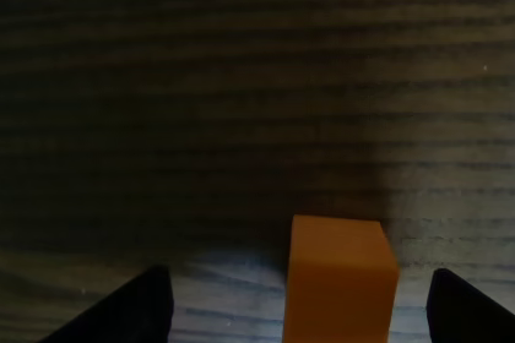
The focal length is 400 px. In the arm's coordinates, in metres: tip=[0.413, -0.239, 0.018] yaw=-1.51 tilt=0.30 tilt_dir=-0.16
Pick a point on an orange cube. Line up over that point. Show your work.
Orange cube: pixel (337, 287)
Spot straight below the gripper: (296, 292)
Gap right in the picture ≈ 0.010 m
Gap up in the picture ≈ 0.003 m
Picture right, in the arm's axes = (cos(yaw), sin(yaw)) = (cos(-1.51), sin(-1.51)) = (0.061, -0.998)
Picture up, in the arm's axes = (-sin(yaw), cos(yaw)) = (0.998, 0.061)
Move = gap right × picture right + gap up × picture up = 0.010 × (0.061, -0.998) + 0.003 × (0.998, 0.061) = (0.004, -0.010) m
New position = tip + move = (0.413, -0.239) + (0.004, -0.010) = (0.417, -0.249) m
Distance to move = √(0.004² + (-0.010)²) = 0.011 m
Already lined up (within 0.02 m)? 0.011 < 0.02, so yes
